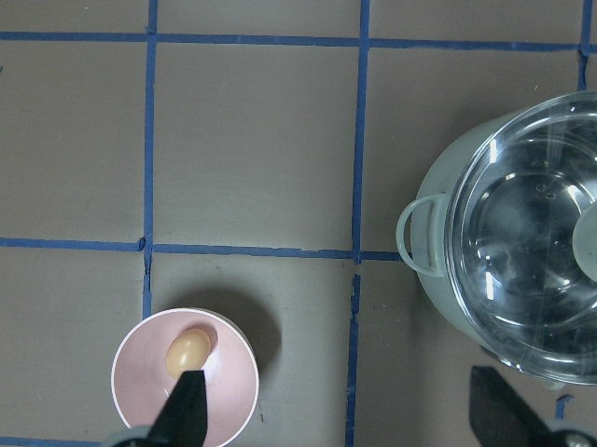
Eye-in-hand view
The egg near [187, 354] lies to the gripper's left.
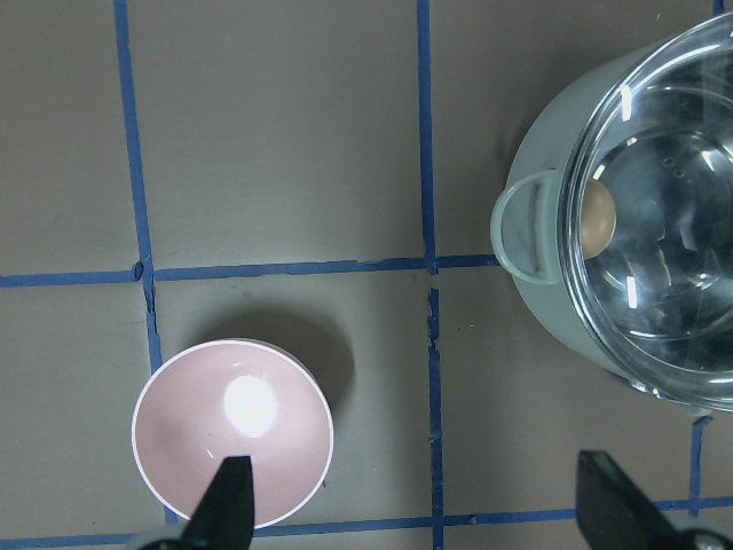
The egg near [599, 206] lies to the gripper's right.
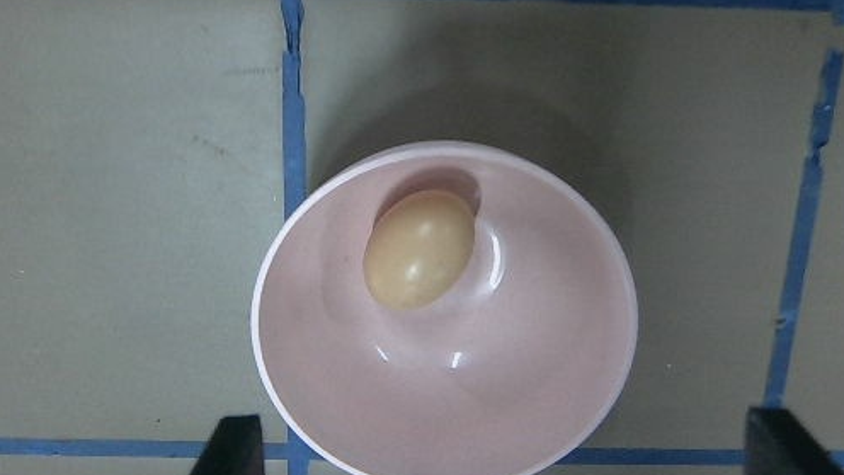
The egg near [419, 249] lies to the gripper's left.
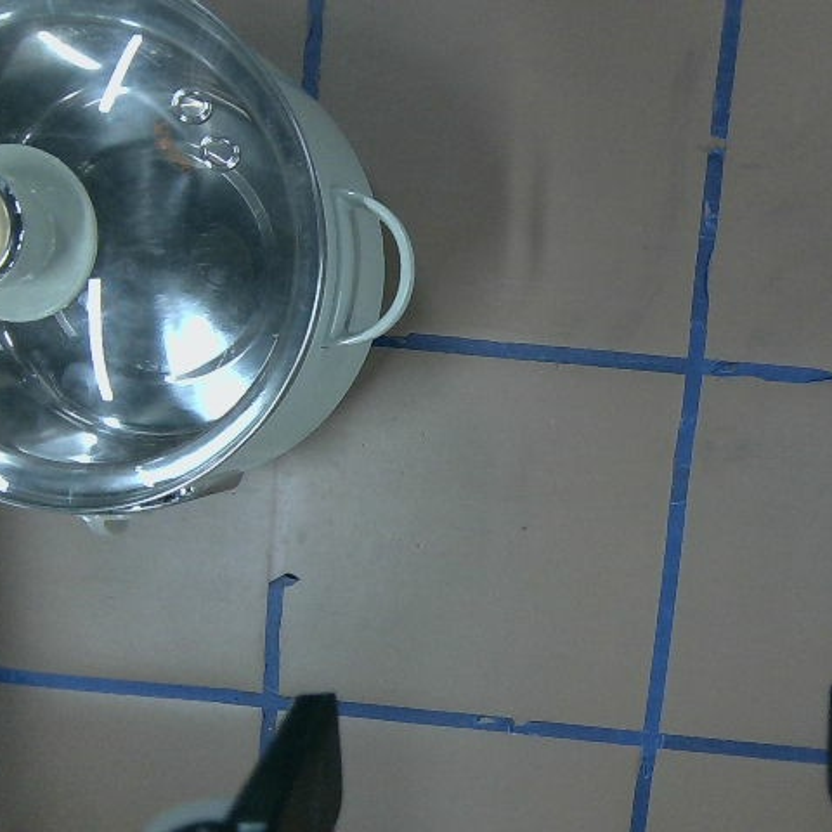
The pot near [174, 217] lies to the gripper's left.
